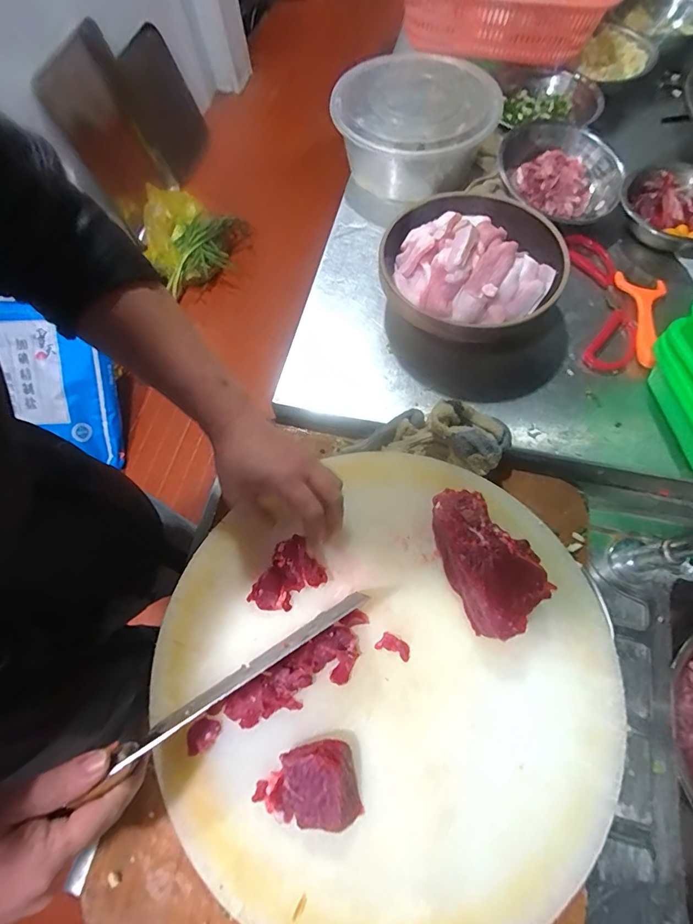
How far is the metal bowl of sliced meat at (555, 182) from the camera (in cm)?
64.4
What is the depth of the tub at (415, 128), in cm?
66.2
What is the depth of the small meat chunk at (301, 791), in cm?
34.4
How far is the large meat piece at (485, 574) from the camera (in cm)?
40.3
